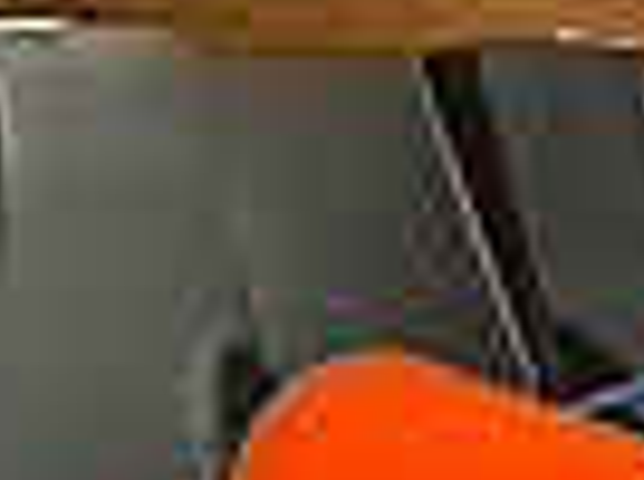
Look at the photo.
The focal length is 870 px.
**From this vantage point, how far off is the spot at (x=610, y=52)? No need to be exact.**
0.66 m

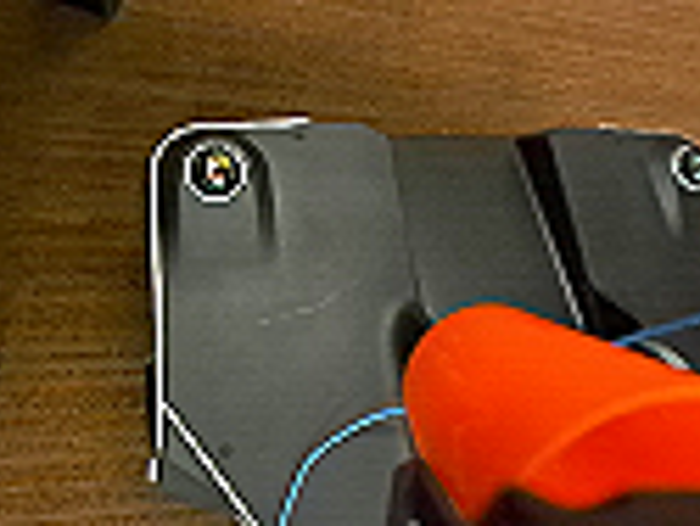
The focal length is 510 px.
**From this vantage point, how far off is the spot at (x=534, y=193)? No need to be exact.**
0.58 m

